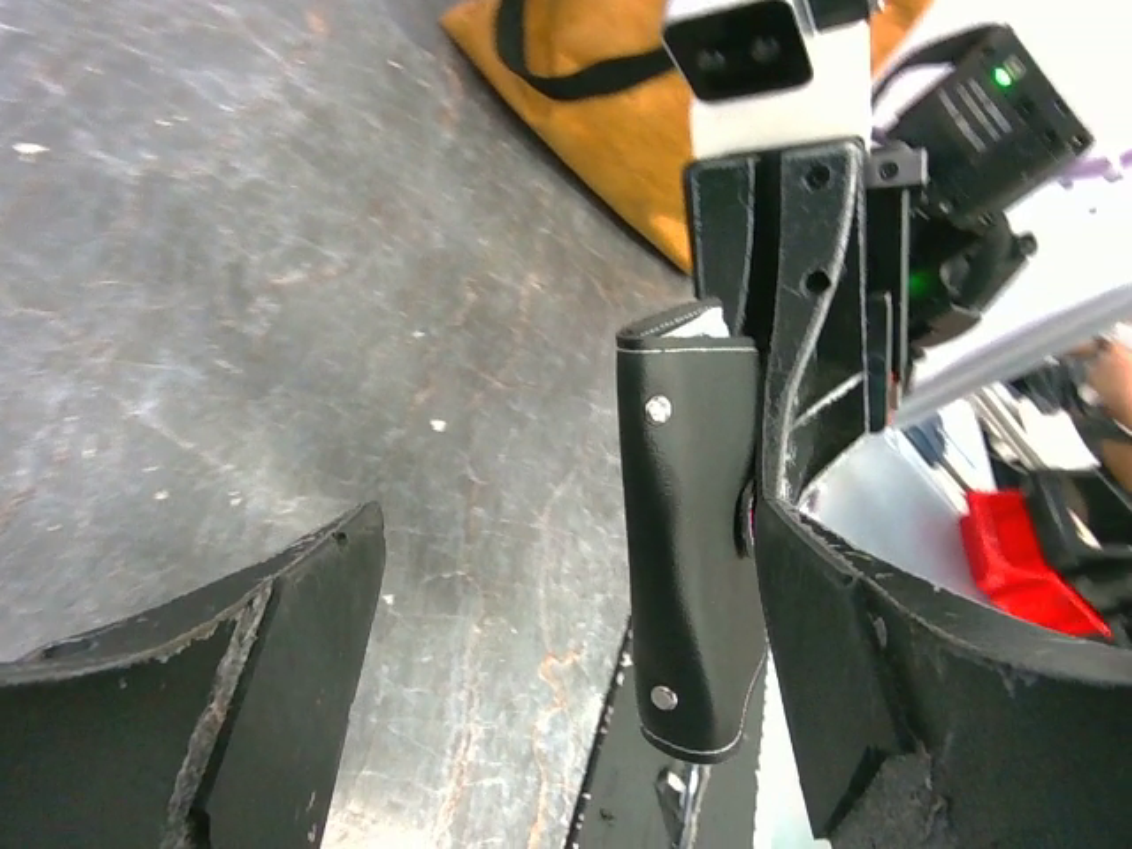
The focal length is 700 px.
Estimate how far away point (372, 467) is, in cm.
32.1
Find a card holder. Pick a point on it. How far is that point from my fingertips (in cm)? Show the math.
Where the fingertips would meet: at (567, 518), depth ≈ 14.9 cm
Card holder: at (685, 375), depth ≈ 15.8 cm
Ahead = object depth - fingertip depth = 15.8 - 14.9 = 0.9 cm
Right of the fingertips ≈ 2.7 cm
Down from the fingertips ≈ -3.1 cm
Total distance = √(ahead² + right² + down²) = √(0.9² + 2.7² + (-3.1)²) = 4.2 cm
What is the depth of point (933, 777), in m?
0.075
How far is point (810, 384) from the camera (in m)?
0.229
